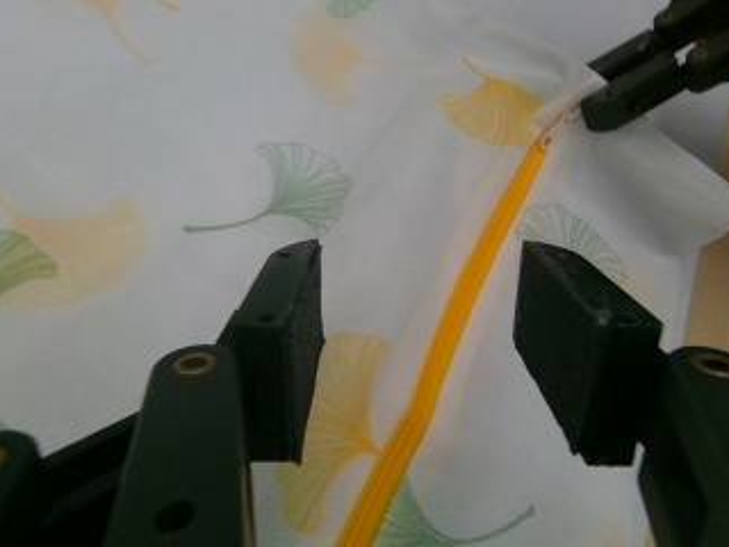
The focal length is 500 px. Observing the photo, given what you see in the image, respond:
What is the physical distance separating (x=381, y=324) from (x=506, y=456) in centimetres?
6.4

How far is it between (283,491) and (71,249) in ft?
0.33

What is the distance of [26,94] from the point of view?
17.4cm

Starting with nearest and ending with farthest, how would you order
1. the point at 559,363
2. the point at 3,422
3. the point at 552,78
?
the point at 559,363
the point at 3,422
the point at 552,78

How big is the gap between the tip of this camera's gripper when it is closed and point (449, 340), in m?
0.08

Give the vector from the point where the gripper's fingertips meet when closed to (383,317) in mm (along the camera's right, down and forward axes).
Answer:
(-4, 14, 68)

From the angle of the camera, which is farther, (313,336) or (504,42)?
(504,42)

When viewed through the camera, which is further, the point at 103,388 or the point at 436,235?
the point at 436,235

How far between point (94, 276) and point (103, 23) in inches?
4.30

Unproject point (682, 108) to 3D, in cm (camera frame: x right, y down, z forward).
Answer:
(20.4, -10.6, 31.2)

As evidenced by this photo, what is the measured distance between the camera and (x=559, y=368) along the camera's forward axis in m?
0.09

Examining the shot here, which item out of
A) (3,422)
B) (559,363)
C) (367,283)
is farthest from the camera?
(367,283)

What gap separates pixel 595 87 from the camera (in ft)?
0.83

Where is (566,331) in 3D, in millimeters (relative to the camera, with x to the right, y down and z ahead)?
(35, 10, 85)

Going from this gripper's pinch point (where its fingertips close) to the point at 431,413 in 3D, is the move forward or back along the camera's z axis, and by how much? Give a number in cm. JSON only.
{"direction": "forward", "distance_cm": 5.7}

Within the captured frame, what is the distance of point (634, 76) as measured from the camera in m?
0.24

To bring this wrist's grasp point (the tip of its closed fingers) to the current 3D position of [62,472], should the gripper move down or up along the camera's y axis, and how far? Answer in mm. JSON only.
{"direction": "down", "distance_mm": 25}

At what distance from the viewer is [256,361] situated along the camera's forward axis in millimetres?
77

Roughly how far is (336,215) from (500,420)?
0.10m

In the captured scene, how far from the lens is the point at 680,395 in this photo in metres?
0.07

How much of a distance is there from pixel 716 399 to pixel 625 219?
0.20 metres

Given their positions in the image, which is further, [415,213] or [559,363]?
[415,213]

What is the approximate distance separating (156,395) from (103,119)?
0.488ft

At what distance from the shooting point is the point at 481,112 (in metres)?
0.24

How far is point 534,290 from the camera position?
99 millimetres

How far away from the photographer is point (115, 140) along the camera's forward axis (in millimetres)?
177

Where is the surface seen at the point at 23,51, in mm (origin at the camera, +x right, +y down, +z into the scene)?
(-124, -81, 180)
